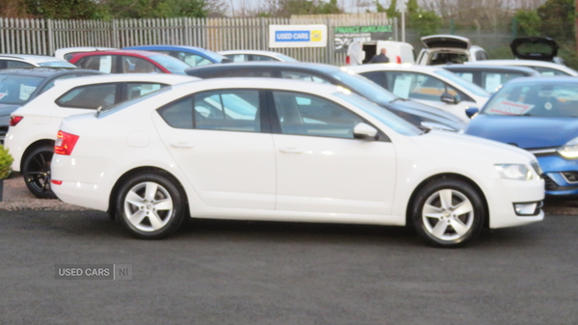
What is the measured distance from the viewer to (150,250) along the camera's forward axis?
728cm

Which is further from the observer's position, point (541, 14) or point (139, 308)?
point (541, 14)

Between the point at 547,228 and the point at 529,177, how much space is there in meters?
1.14

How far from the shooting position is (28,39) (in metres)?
26.6

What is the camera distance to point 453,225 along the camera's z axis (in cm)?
730

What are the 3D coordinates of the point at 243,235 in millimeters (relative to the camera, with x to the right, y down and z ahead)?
(-427, 683, 7965)

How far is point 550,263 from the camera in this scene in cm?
688

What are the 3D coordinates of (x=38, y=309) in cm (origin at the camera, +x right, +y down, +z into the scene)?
(-164, 96, 558)

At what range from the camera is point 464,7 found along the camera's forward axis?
5328cm

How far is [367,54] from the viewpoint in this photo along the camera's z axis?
27828 mm

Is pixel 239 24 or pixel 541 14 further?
pixel 541 14

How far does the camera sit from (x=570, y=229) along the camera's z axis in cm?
834

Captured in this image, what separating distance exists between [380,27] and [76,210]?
2684 cm

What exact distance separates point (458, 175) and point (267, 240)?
5.91ft

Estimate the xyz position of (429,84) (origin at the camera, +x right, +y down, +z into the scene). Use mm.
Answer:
(2241, -1248, 13648)

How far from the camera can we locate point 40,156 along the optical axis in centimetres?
1019

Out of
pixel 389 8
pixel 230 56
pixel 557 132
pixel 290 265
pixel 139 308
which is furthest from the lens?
pixel 389 8

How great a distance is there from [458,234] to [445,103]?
625 cm

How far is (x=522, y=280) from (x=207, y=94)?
322cm

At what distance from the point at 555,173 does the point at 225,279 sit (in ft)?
14.4

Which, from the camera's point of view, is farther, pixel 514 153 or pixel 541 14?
pixel 541 14

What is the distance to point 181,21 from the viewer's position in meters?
31.8

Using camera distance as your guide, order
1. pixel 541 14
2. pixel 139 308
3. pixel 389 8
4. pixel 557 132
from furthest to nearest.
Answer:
pixel 389 8 → pixel 541 14 → pixel 557 132 → pixel 139 308
